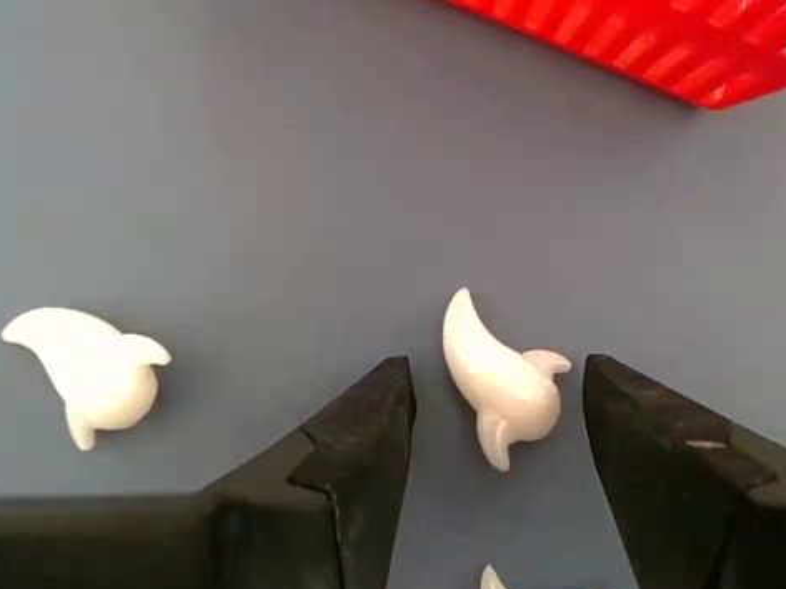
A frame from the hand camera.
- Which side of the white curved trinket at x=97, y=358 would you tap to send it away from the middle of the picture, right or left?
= right
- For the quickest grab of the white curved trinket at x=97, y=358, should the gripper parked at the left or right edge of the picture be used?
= left
